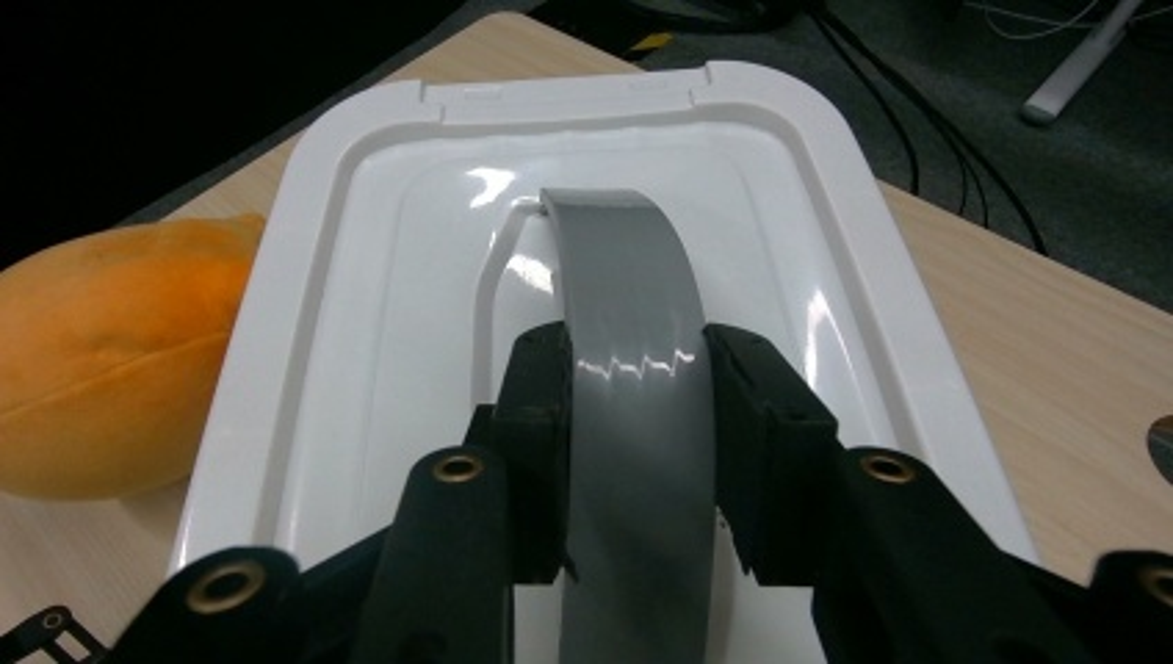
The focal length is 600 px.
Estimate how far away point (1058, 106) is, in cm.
133.8
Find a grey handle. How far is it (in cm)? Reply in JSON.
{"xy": [637, 416], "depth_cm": 9.2}
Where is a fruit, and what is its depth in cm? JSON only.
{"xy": [109, 361], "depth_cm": 21.1}
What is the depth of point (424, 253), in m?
0.21
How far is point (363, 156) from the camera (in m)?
0.23
